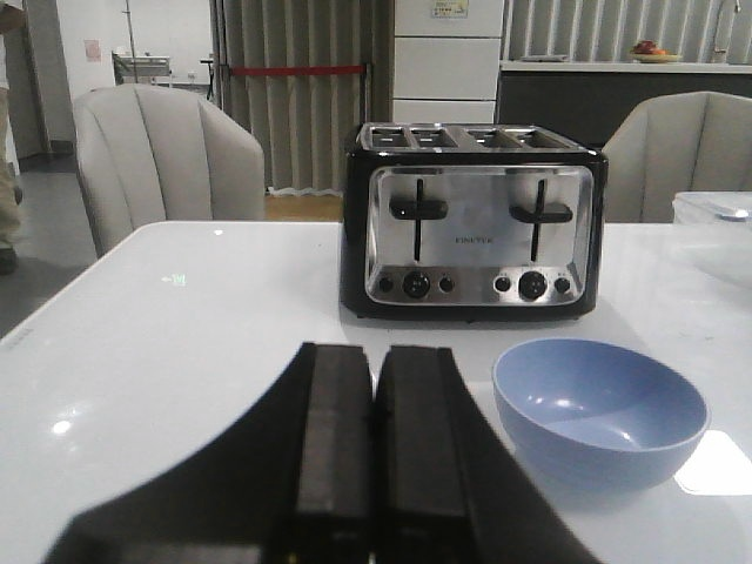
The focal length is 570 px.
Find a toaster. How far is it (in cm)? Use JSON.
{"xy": [474, 222], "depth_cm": 55.2}
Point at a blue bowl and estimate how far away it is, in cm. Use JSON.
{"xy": [593, 411], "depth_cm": 43.2}
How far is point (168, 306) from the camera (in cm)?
62.2
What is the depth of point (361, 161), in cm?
54.0
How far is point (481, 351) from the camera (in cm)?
53.8
